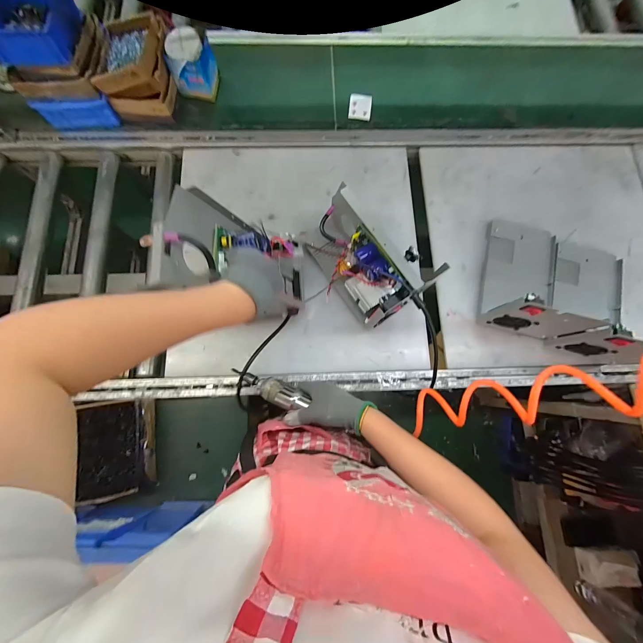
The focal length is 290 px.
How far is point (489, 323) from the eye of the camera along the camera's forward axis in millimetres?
661

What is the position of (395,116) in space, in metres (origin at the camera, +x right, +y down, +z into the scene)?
(0.203, -0.564, 0.804)

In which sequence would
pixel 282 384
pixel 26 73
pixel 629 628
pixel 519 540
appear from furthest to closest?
pixel 629 628
pixel 26 73
pixel 282 384
pixel 519 540

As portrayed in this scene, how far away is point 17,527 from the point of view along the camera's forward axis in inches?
5.58

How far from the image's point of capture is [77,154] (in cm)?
80.8

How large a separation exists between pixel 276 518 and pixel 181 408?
0.511m

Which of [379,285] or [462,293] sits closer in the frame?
[379,285]

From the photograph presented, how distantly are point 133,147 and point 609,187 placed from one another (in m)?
1.315

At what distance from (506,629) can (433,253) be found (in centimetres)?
68.8

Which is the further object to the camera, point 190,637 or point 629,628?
point 629,628

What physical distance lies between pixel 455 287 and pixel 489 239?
14.5 cm

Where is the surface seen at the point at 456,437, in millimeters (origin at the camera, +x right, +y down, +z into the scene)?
(610, 522, 1319)

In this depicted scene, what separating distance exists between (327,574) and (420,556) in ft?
0.237

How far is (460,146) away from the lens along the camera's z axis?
786 millimetres

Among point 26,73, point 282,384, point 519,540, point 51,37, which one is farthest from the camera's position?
point 26,73

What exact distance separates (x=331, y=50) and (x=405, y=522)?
1.111 metres

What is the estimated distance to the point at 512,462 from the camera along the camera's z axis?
1.244 metres

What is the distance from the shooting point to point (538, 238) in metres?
0.722

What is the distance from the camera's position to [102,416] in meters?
0.562

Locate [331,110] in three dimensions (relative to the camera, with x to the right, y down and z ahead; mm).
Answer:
(28, -573, 793)

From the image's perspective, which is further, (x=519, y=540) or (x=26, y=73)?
(x=26, y=73)

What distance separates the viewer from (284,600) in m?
0.150

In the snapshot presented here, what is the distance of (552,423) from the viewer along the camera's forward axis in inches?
38.96
